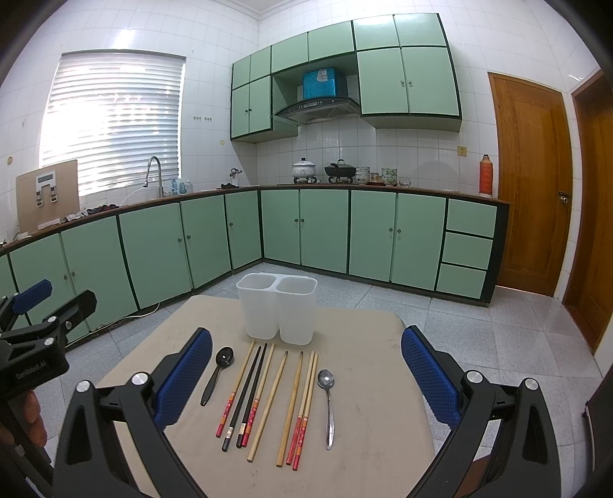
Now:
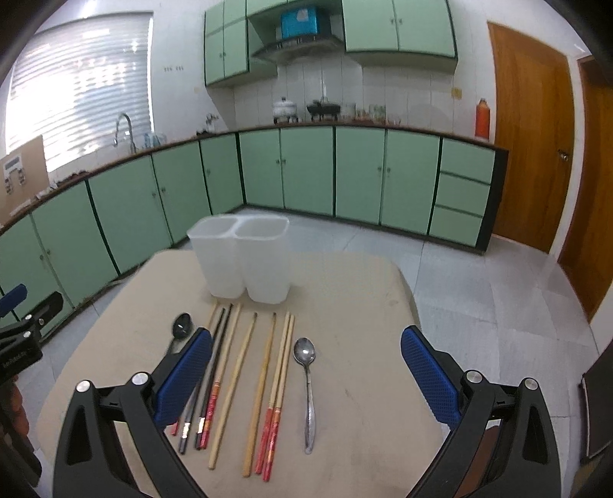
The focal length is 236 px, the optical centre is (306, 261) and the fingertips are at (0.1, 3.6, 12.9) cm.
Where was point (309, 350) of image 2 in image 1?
[329, 378]
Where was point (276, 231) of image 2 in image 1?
[308, 289]
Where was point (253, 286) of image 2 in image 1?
[286, 331]
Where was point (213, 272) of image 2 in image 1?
[255, 318]
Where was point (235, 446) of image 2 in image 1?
[270, 444]
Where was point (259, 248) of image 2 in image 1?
[295, 301]
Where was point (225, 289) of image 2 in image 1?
[262, 331]
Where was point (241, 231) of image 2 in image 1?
[281, 287]
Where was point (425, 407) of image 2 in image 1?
[426, 417]
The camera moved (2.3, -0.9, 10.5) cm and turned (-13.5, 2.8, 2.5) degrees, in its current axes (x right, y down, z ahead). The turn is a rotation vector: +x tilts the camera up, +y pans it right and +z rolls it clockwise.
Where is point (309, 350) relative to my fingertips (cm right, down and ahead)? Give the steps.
Same point in image 1: (329, 378)
Lens distortion: too large to triangulate
Depth ≈ 28.2 cm
Right of the camera ≈ 0.3 cm
Down from the camera ≈ 11.3 cm
From the fingertips = (right, down, depth) − fingertips = (0.3, 11.3, 28.2) − (0.1, 3.6, 12.9) = (0.2, 7.7, 15.3) cm
Between the fingers? no
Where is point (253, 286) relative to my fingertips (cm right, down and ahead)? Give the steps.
Same point in image 1: (286, 331)
Lens distortion: small
With the camera's turn undone = (286, 331) rotated by (13.5, -2.8, -2.5) degrees = (277, 275)
Shift in x = 277 − 253 = 24 px
Pixels from centre = 277 − 306 = -29 px
Depth = (focal length × move right − pixels from centre × move ahead) / shift = (236 × 2.3 − (-29) × 10.5) / 24 = (542.8 − (-304.5)) / 24 = 847.3 / 24 = 35.3 cm
Right of the camera ≈ -8.1 cm
Down from the camera ≈ 3.9 cm
From the fingertips = (right, down, depth) − fingertips = (-8.1, 3.9, 35.3) − (0.1, 3.6, 12.9) = (-8.2, 0.3, 22.4) cm
Between the fingers? no
